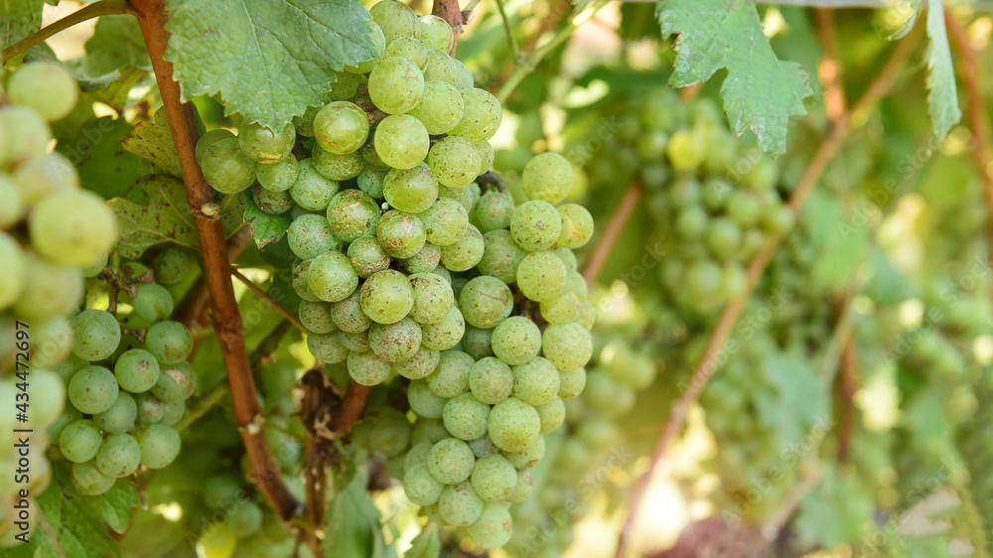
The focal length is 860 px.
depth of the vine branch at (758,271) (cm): 36.9
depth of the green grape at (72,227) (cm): 13.2
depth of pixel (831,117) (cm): 39.4
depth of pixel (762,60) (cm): 22.8
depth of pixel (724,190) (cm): 33.6
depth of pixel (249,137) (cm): 17.1
